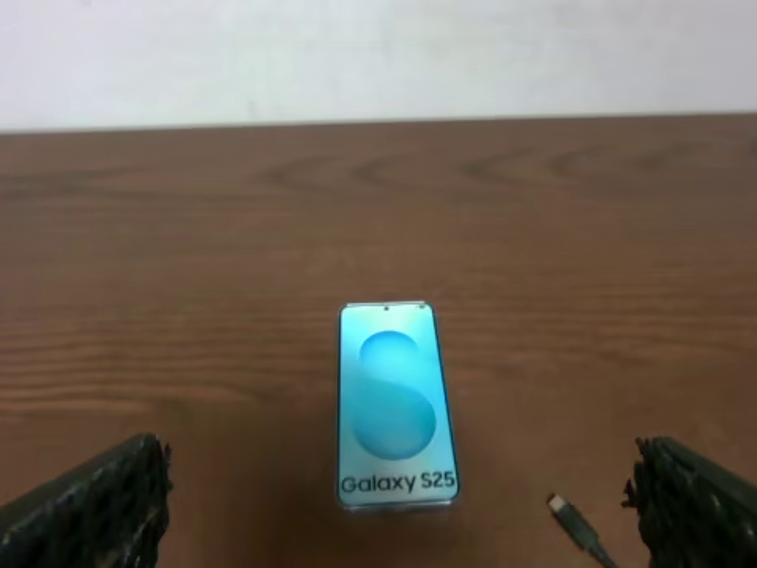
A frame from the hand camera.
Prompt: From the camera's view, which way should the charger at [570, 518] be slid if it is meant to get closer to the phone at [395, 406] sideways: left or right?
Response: left

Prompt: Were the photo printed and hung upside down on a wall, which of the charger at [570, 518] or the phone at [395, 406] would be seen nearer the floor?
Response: the phone

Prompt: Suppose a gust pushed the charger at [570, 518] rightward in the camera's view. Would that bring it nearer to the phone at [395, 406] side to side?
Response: no

